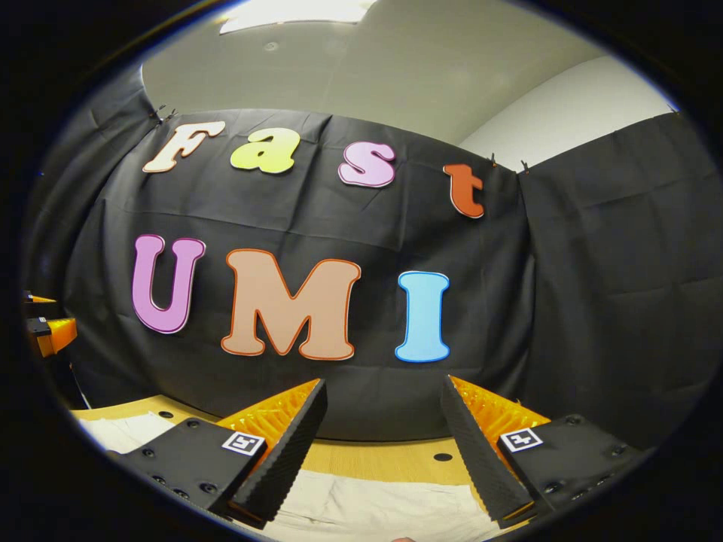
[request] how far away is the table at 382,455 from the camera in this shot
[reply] 0.497 metres.
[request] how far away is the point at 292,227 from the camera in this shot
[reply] 0.702 metres.
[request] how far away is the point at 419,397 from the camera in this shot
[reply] 0.601 metres.
